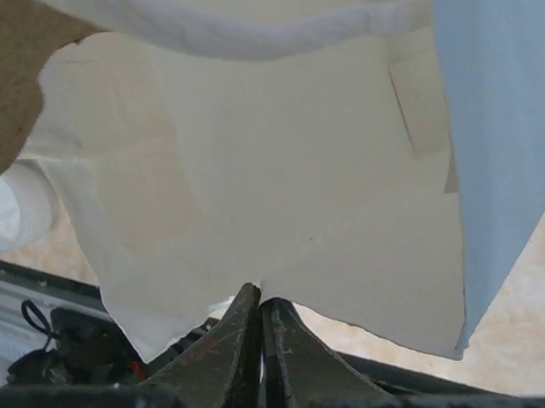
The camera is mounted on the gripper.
how about the spot at x=19, y=348, is it farther than 90cm from the camera no
Tell me the distance from the viewpoint to the spot at x=487, y=345. Measure in centimeters. Leave out the unit. 38
How much further from the lens than the spot at x=314, y=370 is the spot at x=102, y=347? Measure in centimeters. Leave out the unit. 47
I need to know which of the spot at x=16, y=180 and the spot at x=538, y=384 is farther from the camera. spot at x=16, y=180
I want to know how far the spot at x=359, y=72 is from the camera. Measure in centimeters. Leave out the unit. 35
How far off is the spot at x=487, y=345 from the spot at x=102, y=347? Measure in centimeters. Leave out the unit. 40
